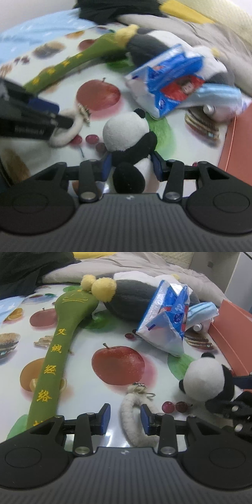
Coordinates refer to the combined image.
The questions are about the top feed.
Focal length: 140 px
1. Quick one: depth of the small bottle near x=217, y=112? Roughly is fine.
Around 0.26 metres
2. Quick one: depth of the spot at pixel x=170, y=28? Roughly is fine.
Around 0.48 metres
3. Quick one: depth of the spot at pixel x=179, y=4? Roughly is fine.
Around 1.15 metres
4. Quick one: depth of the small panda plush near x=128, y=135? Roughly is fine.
Around 0.14 metres
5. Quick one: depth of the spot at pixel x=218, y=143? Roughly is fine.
Around 0.26 metres
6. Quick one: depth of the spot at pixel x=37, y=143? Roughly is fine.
Around 0.19 metres
